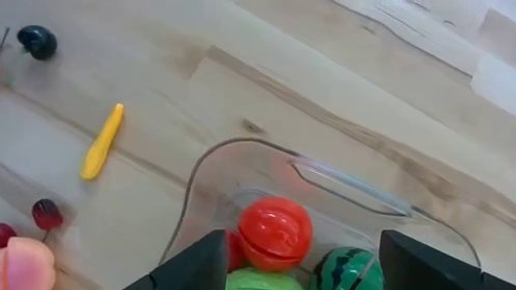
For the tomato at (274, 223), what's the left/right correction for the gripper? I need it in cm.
1.6cm to the left
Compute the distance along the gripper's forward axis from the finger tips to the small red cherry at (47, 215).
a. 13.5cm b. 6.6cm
a.
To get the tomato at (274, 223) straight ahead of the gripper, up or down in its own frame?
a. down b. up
a.
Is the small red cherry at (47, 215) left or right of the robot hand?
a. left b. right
a.
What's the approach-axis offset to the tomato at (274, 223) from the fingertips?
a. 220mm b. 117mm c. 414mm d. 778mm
b.
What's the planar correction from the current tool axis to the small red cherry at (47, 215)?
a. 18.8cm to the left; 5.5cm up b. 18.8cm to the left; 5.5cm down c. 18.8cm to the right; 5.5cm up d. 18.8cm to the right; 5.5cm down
b.
